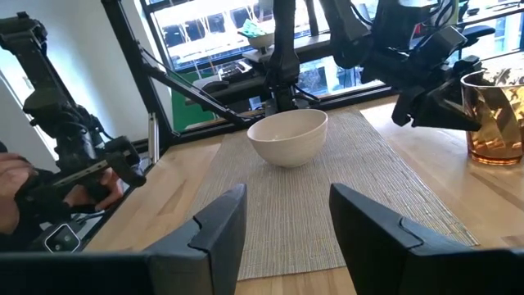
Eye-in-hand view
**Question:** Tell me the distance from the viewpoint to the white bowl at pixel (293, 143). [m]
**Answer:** 0.433 metres

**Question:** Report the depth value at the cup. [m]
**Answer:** 0.335 metres

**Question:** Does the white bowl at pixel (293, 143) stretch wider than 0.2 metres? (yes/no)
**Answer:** no

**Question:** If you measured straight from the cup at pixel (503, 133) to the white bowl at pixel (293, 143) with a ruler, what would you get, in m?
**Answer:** 0.275 metres

